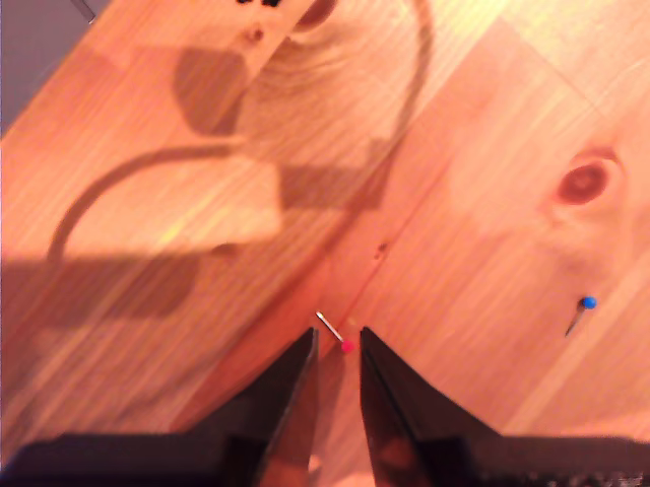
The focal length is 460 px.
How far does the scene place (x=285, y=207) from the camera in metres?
0.138

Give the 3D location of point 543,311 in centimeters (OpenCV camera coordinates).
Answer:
(6.9, 2.1, 15.0)

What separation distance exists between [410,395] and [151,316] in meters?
0.082

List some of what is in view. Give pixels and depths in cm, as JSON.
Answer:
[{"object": "blue pin", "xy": [588, 300], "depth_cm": 14.9}, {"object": "red pin", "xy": [347, 346], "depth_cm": 14.3}]

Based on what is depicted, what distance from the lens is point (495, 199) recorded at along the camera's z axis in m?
0.145

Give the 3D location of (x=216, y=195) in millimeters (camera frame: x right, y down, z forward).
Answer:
(-34, -15, 135)

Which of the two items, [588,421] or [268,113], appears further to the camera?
[588,421]

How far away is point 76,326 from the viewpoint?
0.134 m

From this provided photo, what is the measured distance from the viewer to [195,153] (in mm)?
133

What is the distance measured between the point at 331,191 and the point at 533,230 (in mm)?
66

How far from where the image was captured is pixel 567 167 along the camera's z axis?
0.147 m

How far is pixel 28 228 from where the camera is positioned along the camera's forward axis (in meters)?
0.130

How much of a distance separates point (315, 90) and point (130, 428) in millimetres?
115

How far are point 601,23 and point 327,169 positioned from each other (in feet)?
0.320

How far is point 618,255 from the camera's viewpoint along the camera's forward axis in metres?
0.151

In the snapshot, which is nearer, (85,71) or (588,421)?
(85,71)

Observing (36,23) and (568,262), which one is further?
(568,262)

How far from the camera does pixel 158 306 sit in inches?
5.35
